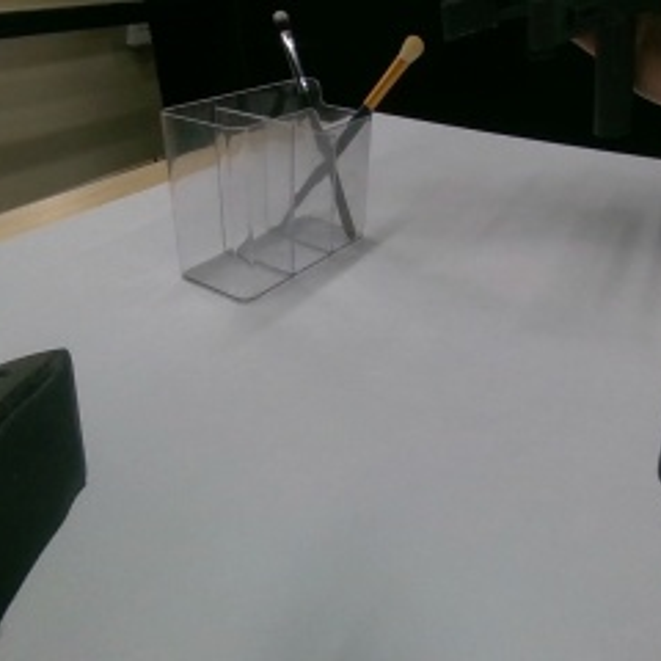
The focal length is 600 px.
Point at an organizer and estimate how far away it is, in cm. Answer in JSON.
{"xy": [268, 194], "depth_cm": 32.5}
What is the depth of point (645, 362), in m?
0.302
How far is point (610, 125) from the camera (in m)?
0.400
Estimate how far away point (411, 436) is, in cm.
25.4
